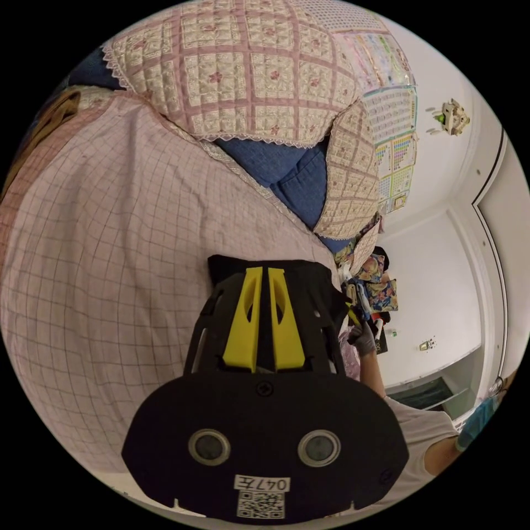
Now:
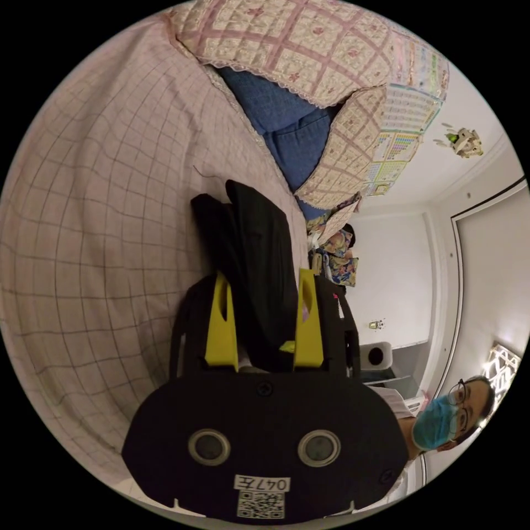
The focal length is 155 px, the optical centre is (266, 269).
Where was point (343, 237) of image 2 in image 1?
[376, 261]
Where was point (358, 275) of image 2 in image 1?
[398, 297]
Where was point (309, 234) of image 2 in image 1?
[339, 267]
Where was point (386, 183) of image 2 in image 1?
[401, 194]
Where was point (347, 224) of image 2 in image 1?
[377, 248]
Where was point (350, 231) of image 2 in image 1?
[382, 253]
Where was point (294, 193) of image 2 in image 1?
[313, 231]
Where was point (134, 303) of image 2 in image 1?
[169, 331]
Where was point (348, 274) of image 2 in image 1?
[388, 299]
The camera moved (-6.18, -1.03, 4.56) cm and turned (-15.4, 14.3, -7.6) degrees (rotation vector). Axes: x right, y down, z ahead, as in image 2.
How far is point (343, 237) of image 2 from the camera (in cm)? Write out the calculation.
Same point in image 1: (376, 261)
Lens distortion: too large to triangulate
Estimated depth: about 259.3 cm
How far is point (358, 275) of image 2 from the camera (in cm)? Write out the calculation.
Same point in image 1: (398, 297)
Lens distortion: too large to triangulate
Estimated depth: about 287.3 cm
